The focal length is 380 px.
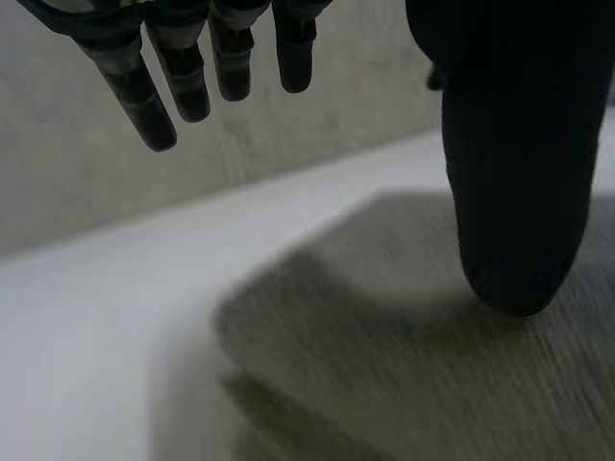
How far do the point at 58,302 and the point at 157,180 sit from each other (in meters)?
0.272

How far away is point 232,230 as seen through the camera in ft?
1.585

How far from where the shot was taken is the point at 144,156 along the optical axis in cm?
60.2

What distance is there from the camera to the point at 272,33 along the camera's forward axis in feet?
2.068

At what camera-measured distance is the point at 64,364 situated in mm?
306

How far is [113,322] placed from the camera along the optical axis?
0.348 metres

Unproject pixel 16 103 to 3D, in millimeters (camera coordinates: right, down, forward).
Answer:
(-407, -182, 522)

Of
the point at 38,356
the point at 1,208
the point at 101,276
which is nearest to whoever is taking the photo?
the point at 38,356

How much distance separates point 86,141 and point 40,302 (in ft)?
0.885

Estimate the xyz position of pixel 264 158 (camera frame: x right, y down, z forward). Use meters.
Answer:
(-0.079, -0.135, 0.680)

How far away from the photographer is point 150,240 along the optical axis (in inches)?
20.20

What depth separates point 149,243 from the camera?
50.6 cm

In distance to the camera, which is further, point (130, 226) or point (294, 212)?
point (130, 226)

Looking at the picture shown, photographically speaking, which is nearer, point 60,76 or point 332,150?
point 60,76

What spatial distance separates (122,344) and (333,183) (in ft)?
1.200

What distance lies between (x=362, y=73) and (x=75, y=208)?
55.1 centimetres

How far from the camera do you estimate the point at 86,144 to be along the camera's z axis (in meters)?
0.566

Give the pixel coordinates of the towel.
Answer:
(432, 365)
